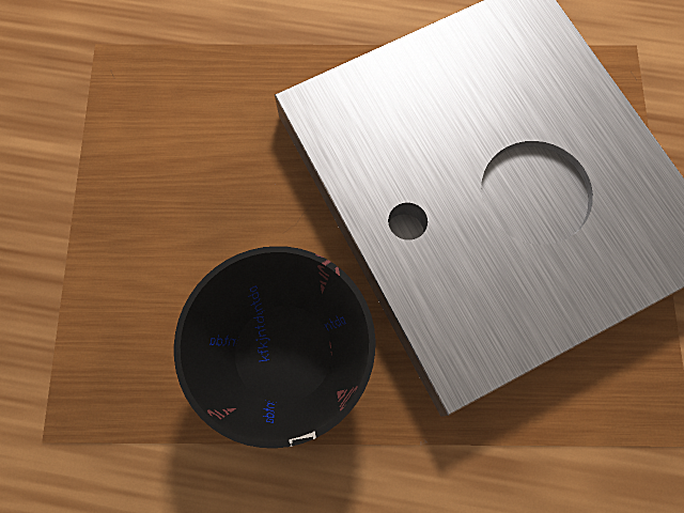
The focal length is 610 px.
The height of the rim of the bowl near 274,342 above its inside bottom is 36 mm.
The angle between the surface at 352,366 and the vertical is 25°.
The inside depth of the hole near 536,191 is 6 mm.
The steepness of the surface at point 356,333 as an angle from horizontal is 67°.
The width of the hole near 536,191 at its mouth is 52 mm.
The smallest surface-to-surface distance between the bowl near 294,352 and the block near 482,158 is 17 mm.
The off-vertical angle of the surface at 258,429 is 21°.
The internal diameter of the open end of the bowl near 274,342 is 76 mm.
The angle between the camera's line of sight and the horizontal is 74°.
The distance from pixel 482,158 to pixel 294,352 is 127 mm.
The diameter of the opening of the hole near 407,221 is 18 mm.
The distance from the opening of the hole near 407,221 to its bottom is 16 mm.
